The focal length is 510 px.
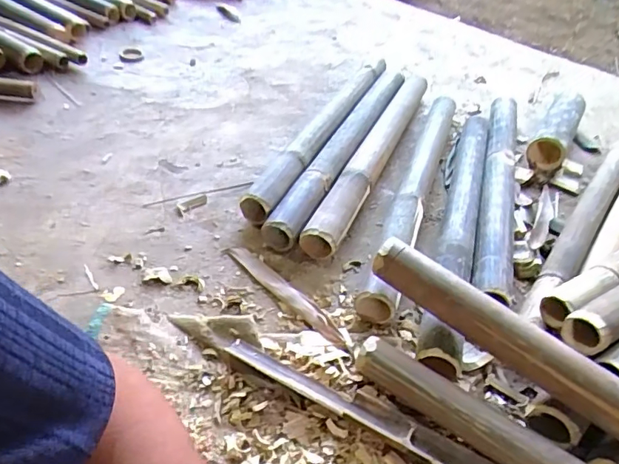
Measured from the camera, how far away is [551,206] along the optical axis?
0.905 metres

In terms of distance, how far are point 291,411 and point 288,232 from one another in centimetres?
26.4

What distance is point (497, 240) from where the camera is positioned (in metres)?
0.753

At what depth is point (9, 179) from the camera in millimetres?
808

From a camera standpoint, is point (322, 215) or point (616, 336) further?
point (322, 215)

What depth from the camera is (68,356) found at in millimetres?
218

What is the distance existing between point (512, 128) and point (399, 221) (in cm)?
41.0

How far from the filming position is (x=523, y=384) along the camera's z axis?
631 millimetres

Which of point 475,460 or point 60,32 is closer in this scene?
point 475,460

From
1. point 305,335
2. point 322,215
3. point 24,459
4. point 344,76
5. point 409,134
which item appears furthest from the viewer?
point 344,76

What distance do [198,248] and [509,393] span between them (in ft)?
1.530

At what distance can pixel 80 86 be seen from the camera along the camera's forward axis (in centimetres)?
104.0

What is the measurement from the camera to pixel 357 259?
776 mm

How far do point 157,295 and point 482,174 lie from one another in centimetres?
58.0

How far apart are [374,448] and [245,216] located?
15.63 inches

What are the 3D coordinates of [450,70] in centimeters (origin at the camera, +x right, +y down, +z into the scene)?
(35.7, -41.1, 128.6)

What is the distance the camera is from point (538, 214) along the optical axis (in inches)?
33.76

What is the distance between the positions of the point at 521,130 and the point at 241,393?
0.876m

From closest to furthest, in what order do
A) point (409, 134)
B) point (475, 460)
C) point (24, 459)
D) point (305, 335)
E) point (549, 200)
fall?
point (24, 459) < point (475, 460) < point (305, 335) < point (549, 200) < point (409, 134)

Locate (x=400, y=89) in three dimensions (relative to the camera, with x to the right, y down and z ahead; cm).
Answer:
(19.7, -30.8, 109.4)

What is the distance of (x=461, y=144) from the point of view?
1.001 m

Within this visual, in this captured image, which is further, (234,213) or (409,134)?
(409,134)

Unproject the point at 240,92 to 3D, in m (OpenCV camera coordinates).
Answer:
(-0.149, -0.302, 1.097)
